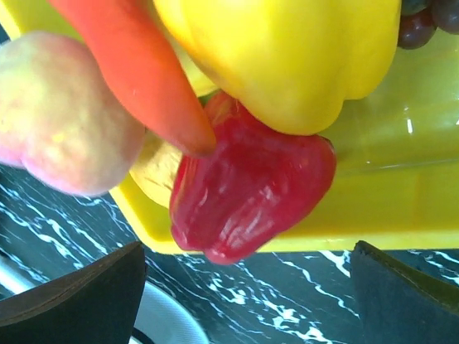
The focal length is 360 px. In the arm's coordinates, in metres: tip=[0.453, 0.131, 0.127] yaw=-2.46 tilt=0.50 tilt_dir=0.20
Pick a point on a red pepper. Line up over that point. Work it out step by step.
Red pepper: at (249, 190)
Going straight down, the gripper lands at: (261, 227)
Offset right in the picture ≈ -0.008 m
Offset up in the picture ≈ 0.016 m
Picture right, in the arm's axes = (cos(yaw), sin(yaw)) = (cos(-2.46), sin(-2.46)) = (-0.777, -0.630)
Picture up, in the arm's axes = (-sin(yaw), cos(yaw)) = (0.630, -0.777)
Move = offset right * picture right + offset up * picture up = -0.008 * (-0.777, -0.630) + 0.016 * (0.630, -0.777) = (0.016, -0.007) m
New position = tip + move = (0.453, 0.131) + (0.016, -0.007) = (0.469, 0.124) m
Distance to move = sqrt(0.016^2 + (-0.007)^2) = 0.017 m
Already lined up (within 0.02 m)? 0.017 < 0.02, so yes
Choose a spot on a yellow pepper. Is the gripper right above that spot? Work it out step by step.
Yellow pepper: at (296, 54)
Going straight down, the gripper lands at: (261, 227)
Offset right in the picture ≈ 0.013 m
Offset up in the picture ≈ 0.077 m
Picture right, in the arm's axes = (cos(yaw), sin(yaw)) = (cos(-2.46), sin(-2.46)) = (-0.777, -0.630)
Picture up, in the arm's axes = (-sin(yaw), cos(yaw)) = (0.630, -0.777)
Move = offset right * picture right + offset up * picture up = 0.013 * (-0.777, -0.630) + 0.077 * (0.630, -0.777) = (0.038, -0.068) m
New position = tip + move = (0.453, 0.131) + (0.038, -0.068) = (0.491, 0.063) m
Distance to move = sqrt(0.038^2 + (-0.068)^2) = 0.078 m
Lined up (within 0.02 m)? 0.078 >= 0.02, so no
